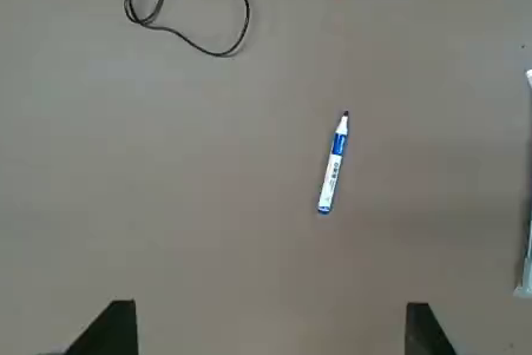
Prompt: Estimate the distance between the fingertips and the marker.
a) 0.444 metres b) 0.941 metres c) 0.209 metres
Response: a

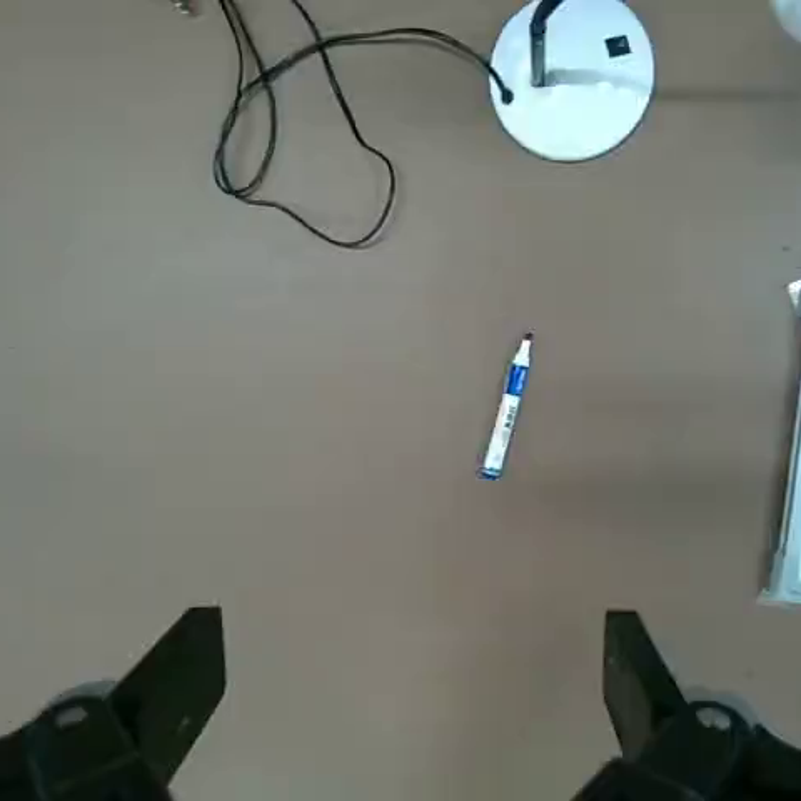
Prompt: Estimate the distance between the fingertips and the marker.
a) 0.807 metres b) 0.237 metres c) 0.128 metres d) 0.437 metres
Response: d

